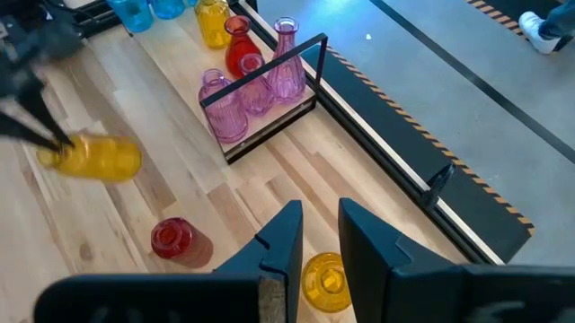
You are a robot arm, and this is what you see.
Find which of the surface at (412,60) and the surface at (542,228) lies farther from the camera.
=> The surface at (412,60).
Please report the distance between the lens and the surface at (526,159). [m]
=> 1.50 m.
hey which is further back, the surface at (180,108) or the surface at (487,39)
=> The surface at (487,39).
